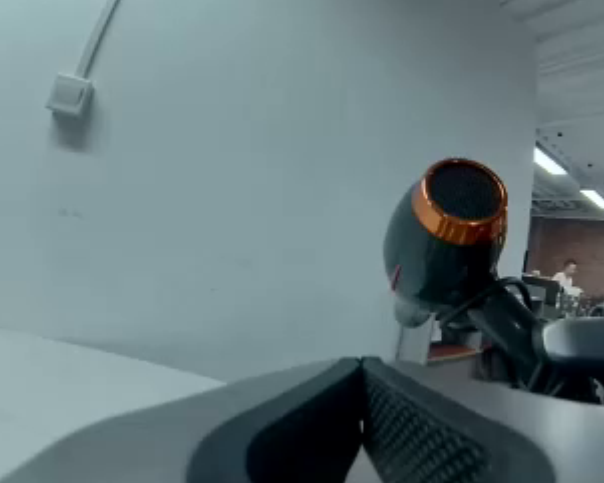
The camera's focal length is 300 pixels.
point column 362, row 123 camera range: 95.6 centimetres
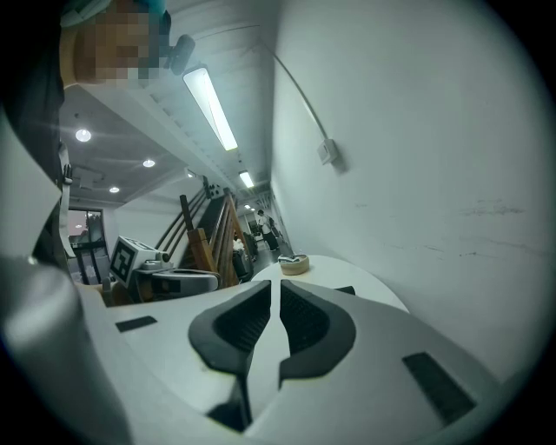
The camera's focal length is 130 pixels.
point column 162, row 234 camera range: 221.7 centimetres
